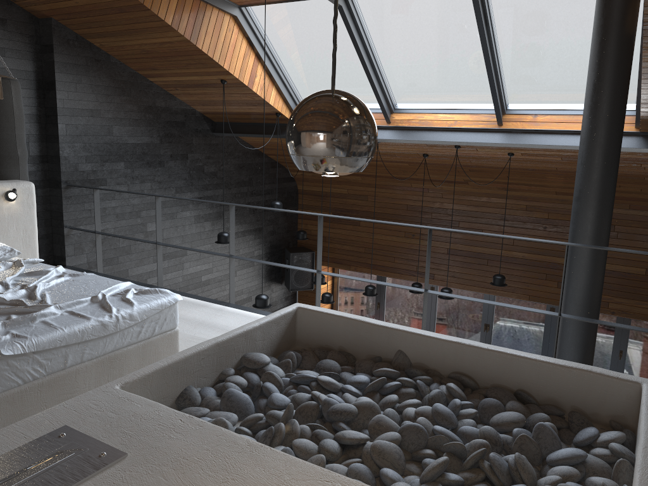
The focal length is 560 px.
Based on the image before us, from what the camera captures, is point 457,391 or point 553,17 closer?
point 457,391

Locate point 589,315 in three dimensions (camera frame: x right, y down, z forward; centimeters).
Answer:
(201, 56, 424)

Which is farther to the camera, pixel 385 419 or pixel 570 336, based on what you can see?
pixel 570 336

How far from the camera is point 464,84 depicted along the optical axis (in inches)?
236

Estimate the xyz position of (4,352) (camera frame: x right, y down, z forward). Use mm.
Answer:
(-1333, 460, 2338)

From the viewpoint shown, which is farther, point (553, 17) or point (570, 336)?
point (553, 17)

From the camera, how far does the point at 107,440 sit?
1.77 metres

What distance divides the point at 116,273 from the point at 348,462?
218 inches

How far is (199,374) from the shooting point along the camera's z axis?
8.31 feet

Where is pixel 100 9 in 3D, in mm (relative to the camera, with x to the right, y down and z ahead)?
(-2129, -2209, 5342)

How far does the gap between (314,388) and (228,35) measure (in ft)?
15.1

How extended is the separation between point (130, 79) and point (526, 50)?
4431mm

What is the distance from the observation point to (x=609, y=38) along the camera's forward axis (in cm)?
389

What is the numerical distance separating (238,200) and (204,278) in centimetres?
132

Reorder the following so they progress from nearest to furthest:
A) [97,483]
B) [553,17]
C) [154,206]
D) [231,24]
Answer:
[97,483] < [553,17] < [231,24] < [154,206]

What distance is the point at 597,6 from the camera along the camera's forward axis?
396cm

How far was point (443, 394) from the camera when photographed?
8.12ft

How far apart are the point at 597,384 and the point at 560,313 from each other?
4.45 ft

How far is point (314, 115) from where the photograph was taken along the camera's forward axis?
826mm

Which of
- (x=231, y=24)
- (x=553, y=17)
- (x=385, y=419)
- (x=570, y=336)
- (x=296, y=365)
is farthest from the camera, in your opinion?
(x=231, y=24)

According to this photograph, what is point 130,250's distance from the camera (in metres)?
6.99

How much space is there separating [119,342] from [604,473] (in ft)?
7.32

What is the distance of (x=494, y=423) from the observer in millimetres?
2328
